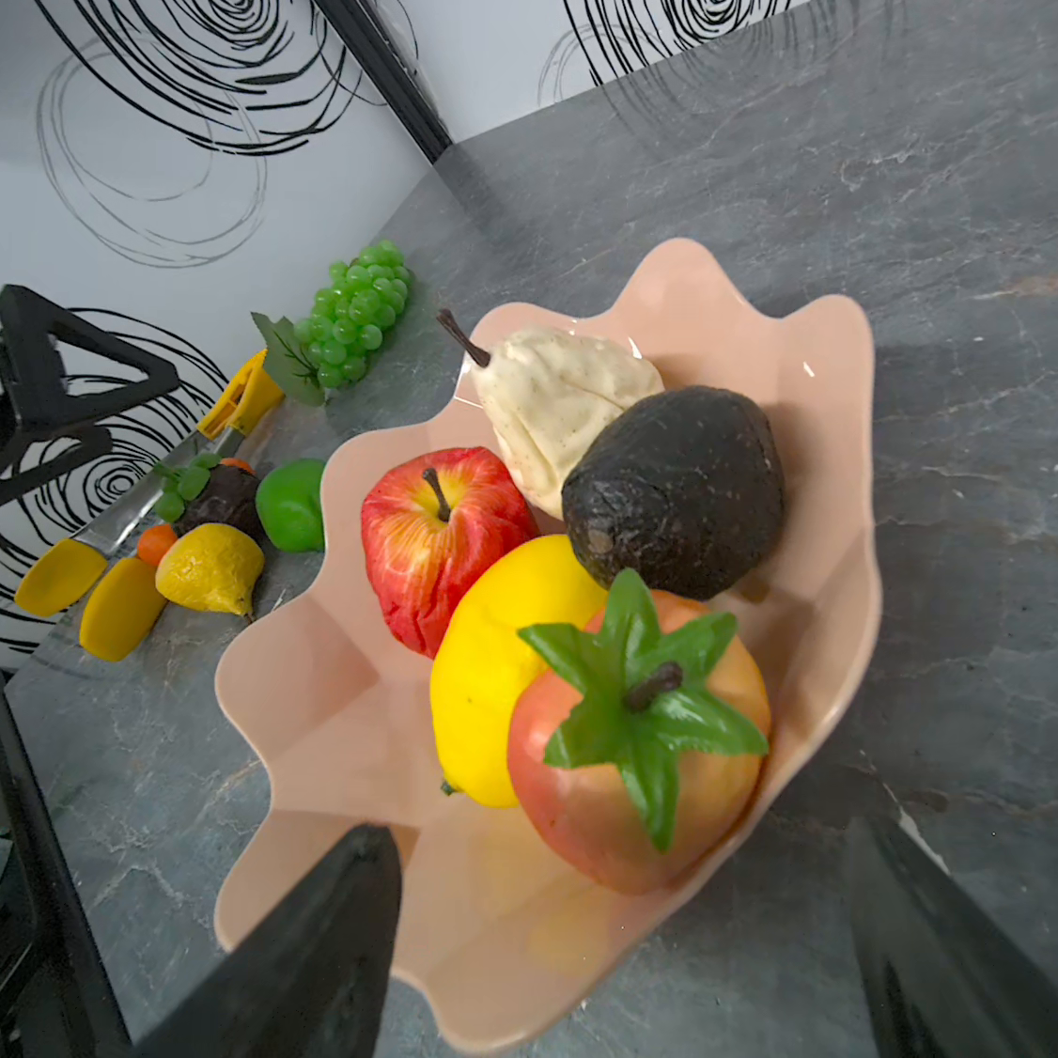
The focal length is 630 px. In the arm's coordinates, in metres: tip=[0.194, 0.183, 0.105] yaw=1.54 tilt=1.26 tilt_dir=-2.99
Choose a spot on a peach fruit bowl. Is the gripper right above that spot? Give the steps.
Peach fruit bowl: pixel (321, 703)
Where the gripper would land: (809, 954)
Offset right in the picture: about -0.159 m
Offset up in the picture: about 0.081 m
Picture right, in the arm's axes = (cos(yaw), sin(yaw)) = (cos(1.54), sin(1.54)) = (0.031, 1.000)
Picture up, in the arm's axes = (-sin(yaw), cos(yaw)) = (-1.000, 0.031)
Move = offset right * picture right + offset up * picture up = -0.159 * (0.031, 1.000) + 0.081 * (-1.000, 0.031) = (-0.086, -0.156) m
Target = tip + move = (0.194, 0.183) + (-0.086, -0.156) = (0.108, 0.027) m
Distance to move = sqrt((-0.086)^2 + (-0.156)^2) = 0.178 m
Lined up (within 0.02 m)? 0.178 >= 0.02, so no
